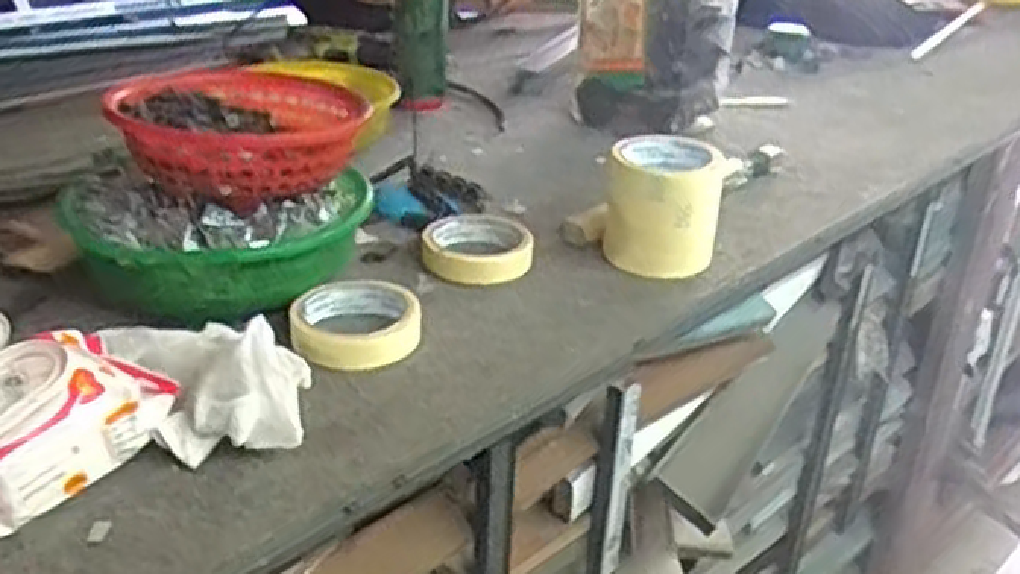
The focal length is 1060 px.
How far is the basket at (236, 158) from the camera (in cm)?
81.3
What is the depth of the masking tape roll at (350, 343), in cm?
78.4
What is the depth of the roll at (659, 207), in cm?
91.3
